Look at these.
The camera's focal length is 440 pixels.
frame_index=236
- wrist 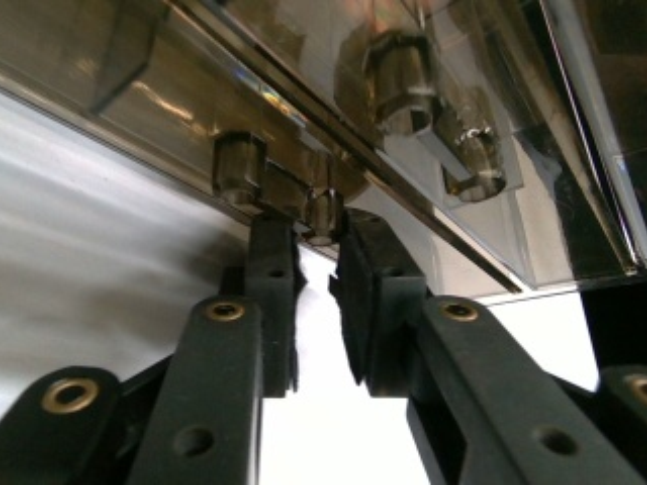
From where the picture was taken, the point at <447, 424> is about 6.9 centimetres away.
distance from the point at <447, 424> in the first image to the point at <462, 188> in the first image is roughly 3.8 centimetres
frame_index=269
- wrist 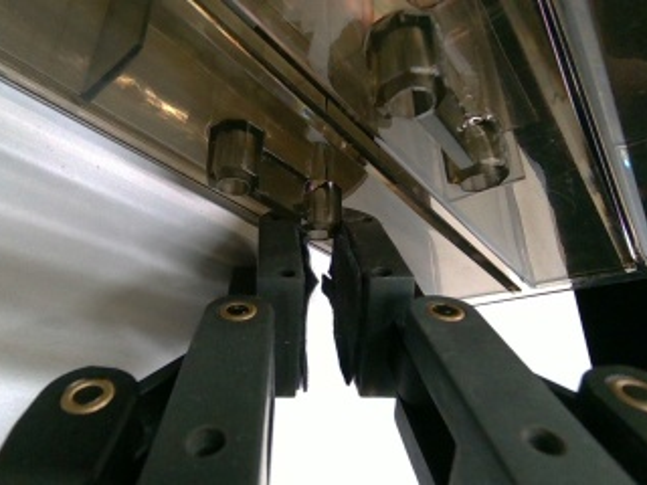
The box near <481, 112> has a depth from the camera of 7.7 centimetres.
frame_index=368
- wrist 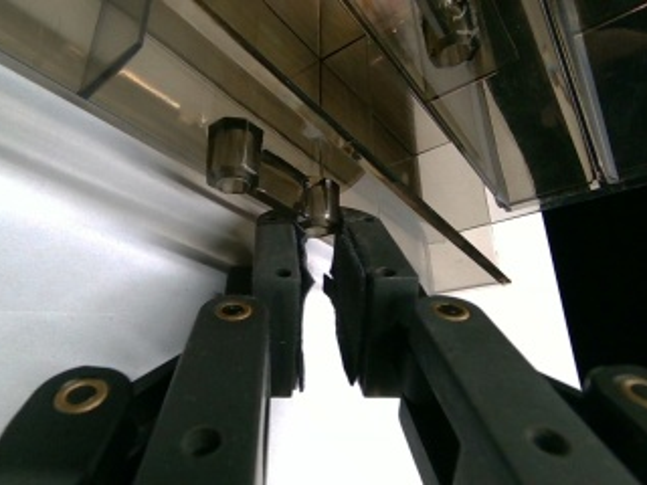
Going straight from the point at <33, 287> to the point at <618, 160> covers 16.3 centimetres.
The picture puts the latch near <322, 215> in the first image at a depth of 9.4 centimetres.
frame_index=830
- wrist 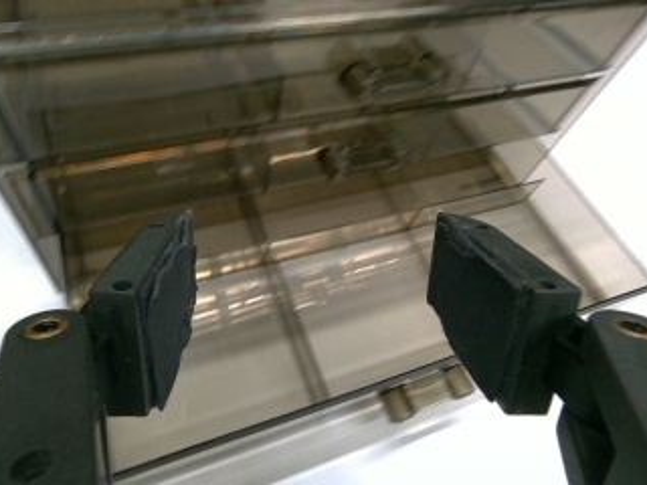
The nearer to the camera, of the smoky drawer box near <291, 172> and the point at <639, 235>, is the smoky drawer box near <291, 172>.
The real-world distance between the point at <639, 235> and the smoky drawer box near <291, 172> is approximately 19.6 centimetres.
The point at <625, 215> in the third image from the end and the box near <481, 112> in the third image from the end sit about 6.1 centimetres from each other.
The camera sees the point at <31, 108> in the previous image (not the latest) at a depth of 6.5 centimetres.
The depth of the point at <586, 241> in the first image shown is 11.5 centimetres.
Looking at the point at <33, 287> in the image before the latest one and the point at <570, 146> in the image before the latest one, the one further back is the point at <570, 146> in the image before the latest one.
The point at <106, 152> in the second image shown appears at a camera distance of 7.6 centimetres.
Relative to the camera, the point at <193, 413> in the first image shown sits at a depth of 5.0 centimetres.
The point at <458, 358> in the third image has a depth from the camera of 6.3 centimetres.
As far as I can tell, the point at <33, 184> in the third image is 6.5 centimetres from the camera.
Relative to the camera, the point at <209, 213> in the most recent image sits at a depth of 19.6 centimetres.
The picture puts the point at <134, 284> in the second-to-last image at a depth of 7.6 centimetres.
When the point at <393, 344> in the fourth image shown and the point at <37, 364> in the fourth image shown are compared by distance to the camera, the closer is the point at <37, 364> in the fourth image shown.
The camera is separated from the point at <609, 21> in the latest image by 16.6 centimetres.
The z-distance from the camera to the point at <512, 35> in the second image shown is 6.5 centimetres.
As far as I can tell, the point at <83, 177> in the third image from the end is 7.8 centimetres from the camera.
